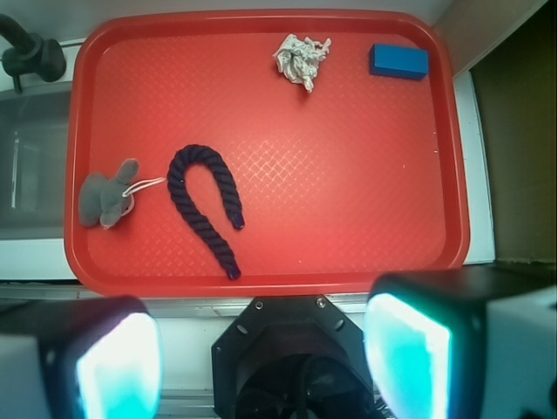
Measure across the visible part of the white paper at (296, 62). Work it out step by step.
Physical size ~ 5.1 cm
Edge pixels: (289, 80), (307, 37)
Size in pixels = sqrt((307 - 289)**2 + (80 - 37)**2) = 47 px
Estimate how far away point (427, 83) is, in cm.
30.9
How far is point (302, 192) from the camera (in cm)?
29.8
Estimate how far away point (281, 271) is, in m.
0.290
